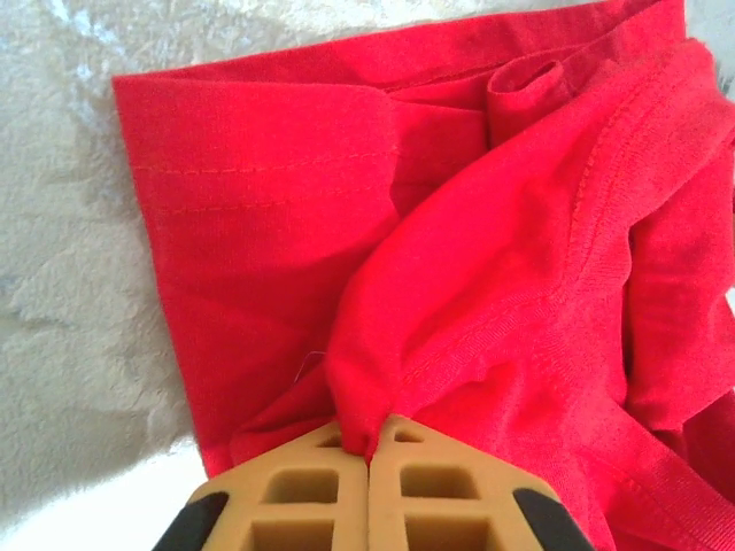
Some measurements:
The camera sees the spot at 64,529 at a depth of 0.085 metres.
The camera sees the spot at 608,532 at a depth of 0.151 metres.
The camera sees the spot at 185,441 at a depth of 0.096 metres.
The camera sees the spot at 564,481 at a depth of 0.129 metres.
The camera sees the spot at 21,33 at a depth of 0.070 metres.
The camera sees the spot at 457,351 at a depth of 0.104 metres.
